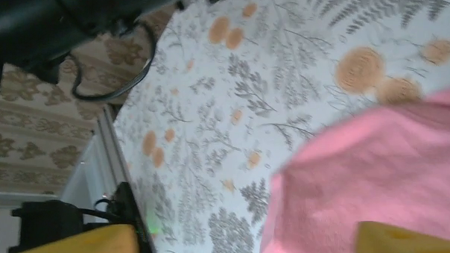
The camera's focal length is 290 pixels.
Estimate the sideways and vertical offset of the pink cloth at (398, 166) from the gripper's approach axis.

right 11.0 centimeters, down 3.9 centimeters

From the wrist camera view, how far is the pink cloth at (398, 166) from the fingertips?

~15.4 centimeters

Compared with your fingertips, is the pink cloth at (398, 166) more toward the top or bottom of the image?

top

